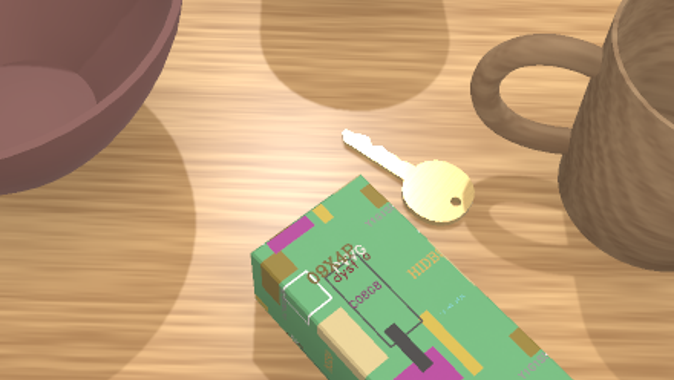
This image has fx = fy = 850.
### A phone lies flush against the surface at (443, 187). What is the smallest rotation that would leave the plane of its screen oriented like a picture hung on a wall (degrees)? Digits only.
90

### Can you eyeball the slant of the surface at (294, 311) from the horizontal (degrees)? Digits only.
89

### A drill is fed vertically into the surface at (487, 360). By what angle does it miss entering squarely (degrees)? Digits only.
0

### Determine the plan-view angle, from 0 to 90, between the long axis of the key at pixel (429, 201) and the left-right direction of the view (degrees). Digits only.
28

